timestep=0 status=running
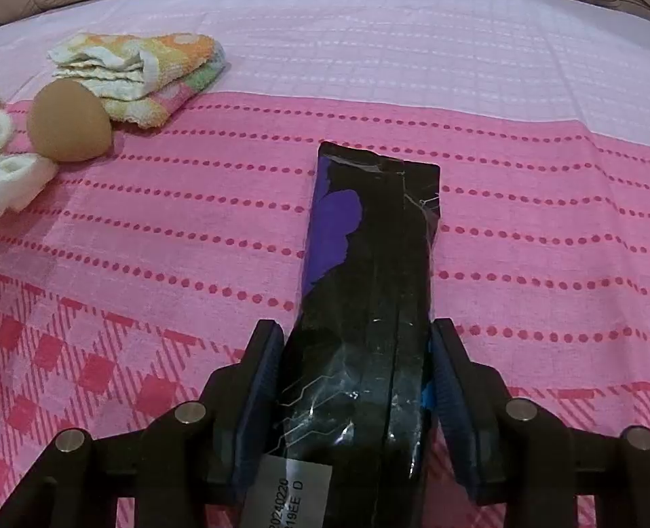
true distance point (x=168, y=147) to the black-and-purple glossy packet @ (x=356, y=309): 13 cm
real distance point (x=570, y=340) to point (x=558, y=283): 2 cm
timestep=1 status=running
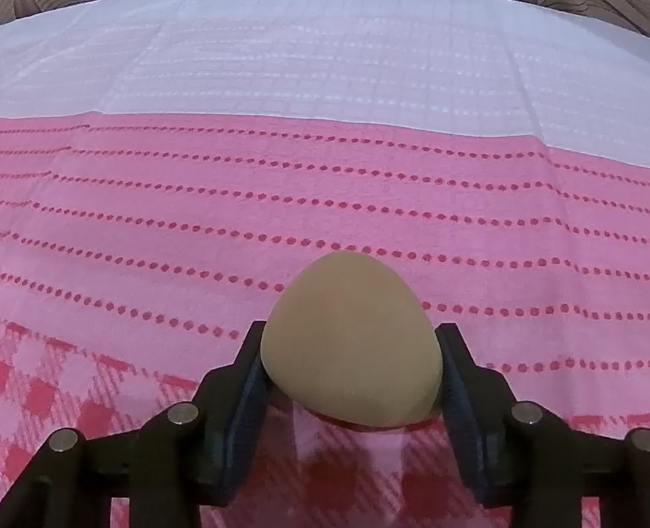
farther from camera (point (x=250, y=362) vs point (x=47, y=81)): point (x=47, y=81)
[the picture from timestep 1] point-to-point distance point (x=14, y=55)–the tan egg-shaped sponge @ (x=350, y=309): 42 cm
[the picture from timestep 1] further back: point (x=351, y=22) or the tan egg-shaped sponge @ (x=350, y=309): point (x=351, y=22)
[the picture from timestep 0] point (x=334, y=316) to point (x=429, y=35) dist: 21 cm
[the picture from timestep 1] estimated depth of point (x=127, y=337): 13 cm
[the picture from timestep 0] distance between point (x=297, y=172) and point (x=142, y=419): 11 cm
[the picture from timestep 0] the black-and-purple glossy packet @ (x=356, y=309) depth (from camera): 12 cm
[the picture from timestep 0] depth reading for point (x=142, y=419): 12 cm
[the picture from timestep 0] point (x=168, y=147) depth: 19 cm
